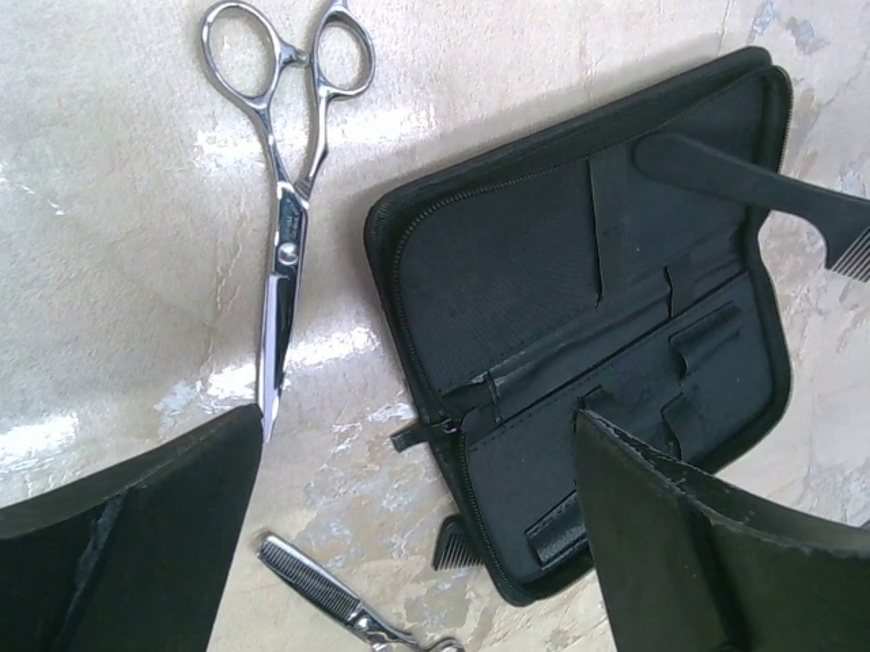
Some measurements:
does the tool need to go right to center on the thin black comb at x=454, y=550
Yes.
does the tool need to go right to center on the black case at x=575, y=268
Yes.
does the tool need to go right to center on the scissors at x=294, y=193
No.
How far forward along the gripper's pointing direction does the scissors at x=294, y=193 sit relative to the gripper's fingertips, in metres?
Something like 0.074 m.
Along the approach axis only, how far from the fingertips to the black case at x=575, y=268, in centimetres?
Still 10.0 cm.
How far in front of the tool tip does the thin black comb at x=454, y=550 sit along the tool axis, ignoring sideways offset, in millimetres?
13 mm more.
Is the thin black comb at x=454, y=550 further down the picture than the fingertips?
Yes.
